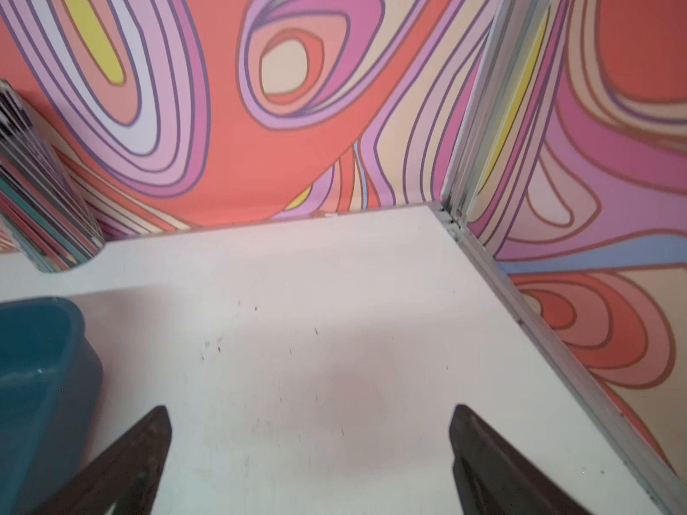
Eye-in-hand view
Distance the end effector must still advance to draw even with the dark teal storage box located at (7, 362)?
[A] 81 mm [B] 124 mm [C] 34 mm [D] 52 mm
B
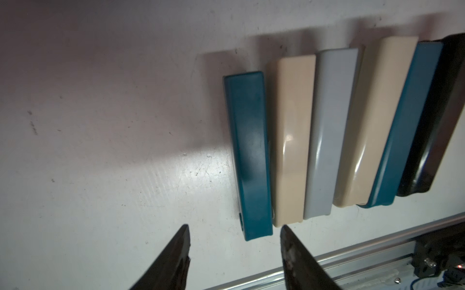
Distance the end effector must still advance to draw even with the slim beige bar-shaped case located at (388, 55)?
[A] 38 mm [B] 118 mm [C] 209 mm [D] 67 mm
D
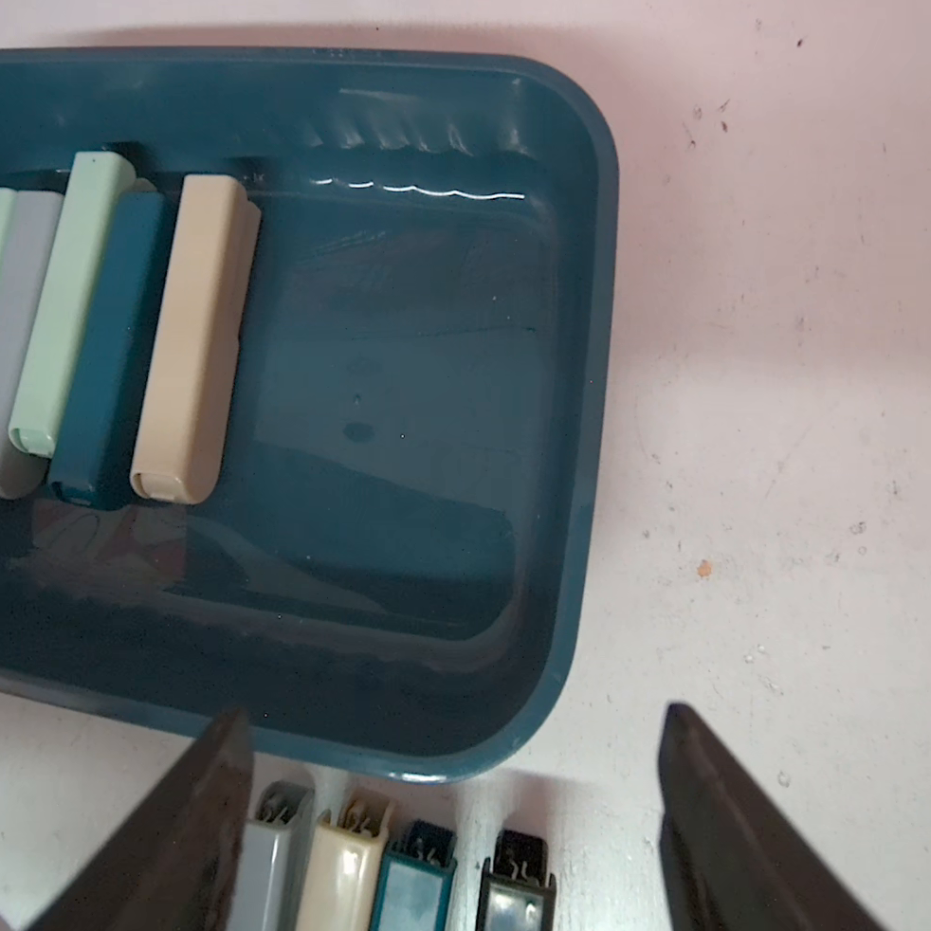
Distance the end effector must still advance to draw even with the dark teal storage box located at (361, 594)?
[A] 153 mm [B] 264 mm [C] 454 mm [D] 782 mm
A
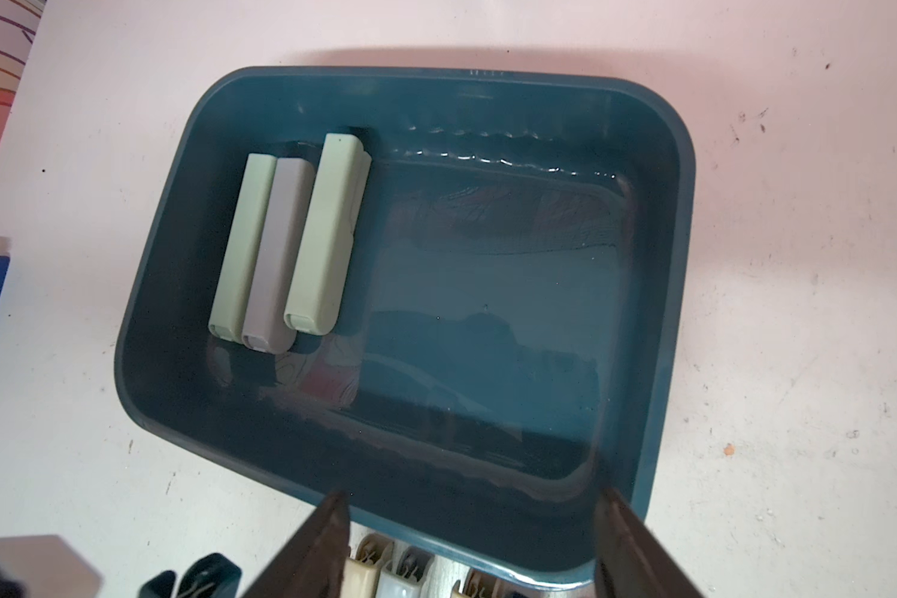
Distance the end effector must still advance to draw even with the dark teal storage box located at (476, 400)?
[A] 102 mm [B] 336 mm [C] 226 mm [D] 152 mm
D
